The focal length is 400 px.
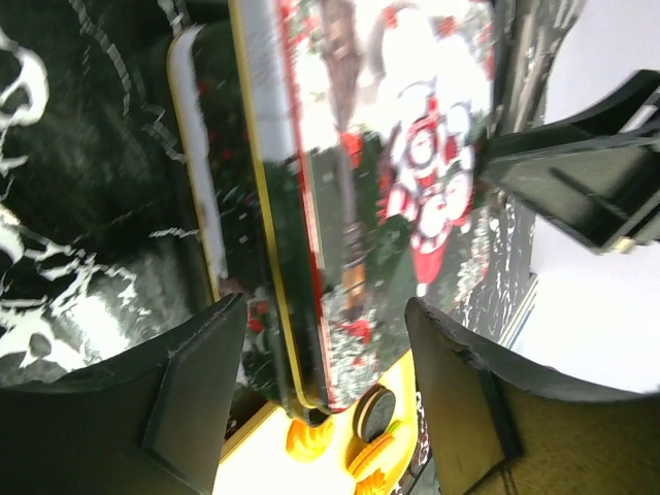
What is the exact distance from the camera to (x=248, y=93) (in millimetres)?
126

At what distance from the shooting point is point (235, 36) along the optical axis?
4.74 inches

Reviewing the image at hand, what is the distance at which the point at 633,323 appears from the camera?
687 mm

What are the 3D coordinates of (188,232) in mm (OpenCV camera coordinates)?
(-62, -8, 173)

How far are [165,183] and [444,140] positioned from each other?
0.426ft

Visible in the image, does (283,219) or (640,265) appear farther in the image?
(640,265)

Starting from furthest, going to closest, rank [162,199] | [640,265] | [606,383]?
[606,383] → [640,265] → [162,199]

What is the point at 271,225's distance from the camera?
0.140m

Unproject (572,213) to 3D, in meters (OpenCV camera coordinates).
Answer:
(0.140, -0.022, 0.231)

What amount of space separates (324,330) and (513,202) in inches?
18.19

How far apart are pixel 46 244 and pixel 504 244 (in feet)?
1.733

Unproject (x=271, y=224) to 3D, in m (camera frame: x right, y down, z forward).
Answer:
(-0.021, -0.009, 0.140)

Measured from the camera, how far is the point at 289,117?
122mm

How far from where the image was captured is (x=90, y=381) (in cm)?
6.2

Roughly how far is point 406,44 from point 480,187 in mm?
108

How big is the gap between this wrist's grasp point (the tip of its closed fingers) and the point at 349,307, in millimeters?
14

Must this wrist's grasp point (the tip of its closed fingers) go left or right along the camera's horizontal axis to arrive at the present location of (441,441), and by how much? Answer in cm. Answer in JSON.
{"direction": "right", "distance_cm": 3.2}

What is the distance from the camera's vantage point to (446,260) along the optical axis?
21.9 centimetres

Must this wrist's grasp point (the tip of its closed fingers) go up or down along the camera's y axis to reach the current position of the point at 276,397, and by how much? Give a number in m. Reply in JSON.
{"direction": "down", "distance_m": 0.045}

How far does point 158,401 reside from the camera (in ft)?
0.222

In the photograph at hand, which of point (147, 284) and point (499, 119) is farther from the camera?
point (499, 119)

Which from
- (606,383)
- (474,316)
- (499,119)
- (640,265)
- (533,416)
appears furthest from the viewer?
(606,383)

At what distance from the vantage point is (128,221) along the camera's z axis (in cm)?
15.3

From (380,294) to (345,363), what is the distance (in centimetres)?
3.3

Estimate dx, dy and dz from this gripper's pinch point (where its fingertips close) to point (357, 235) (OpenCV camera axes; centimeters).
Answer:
(1.2, -2.5, 0.6)

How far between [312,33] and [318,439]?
236 mm

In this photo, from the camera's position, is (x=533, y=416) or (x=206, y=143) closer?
(x=533, y=416)
